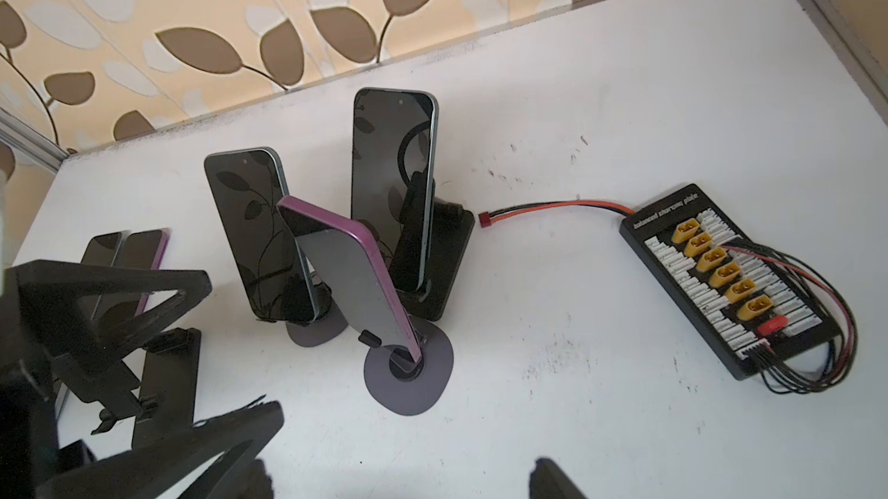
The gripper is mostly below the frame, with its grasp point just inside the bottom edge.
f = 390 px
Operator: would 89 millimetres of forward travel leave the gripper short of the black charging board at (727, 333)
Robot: Yes.
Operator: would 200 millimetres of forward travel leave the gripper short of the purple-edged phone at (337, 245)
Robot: No.
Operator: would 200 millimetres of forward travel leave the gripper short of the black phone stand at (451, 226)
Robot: Yes.
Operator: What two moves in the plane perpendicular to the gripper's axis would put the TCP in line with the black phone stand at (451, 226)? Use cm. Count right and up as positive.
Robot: (+5.5, -6.7)
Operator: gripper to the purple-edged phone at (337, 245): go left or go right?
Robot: left
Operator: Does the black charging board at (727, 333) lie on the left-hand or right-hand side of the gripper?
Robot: right
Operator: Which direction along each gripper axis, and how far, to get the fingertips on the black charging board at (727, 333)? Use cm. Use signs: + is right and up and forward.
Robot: (+24.0, -8.6, +17.3)
